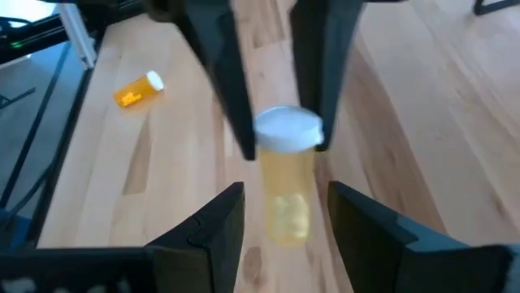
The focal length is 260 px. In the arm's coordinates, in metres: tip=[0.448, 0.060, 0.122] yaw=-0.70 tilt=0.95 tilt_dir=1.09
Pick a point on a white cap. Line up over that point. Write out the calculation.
White cap: pixel (288, 129)
Where the gripper would land: (290, 191)
Offset right in the picture ≈ 0.004 m
Offset up in the picture ≈ 0.018 m
Picture right, in the arm's axes = (cos(yaw), sin(yaw)) = (cos(-0.70), sin(-0.70)) = (0.765, -0.644)
Picture up, in the arm's axes = (-sin(yaw), cos(yaw)) = (0.644, 0.765)
Move = offset right * picture right + offset up * picture up = 0.004 * (0.765, -0.644) + 0.018 * (0.644, 0.765) = (0.015, 0.011) m
Target = tip + move = (0.448, 0.060) + (0.015, 0.011) = (0.463, 0.071) m
Length of the move = sqrt(0.015^2 + 0.011^2) = 0.019 m
Lined up before moving (within 0.02 m)? 0.019 < 0.02, so yes
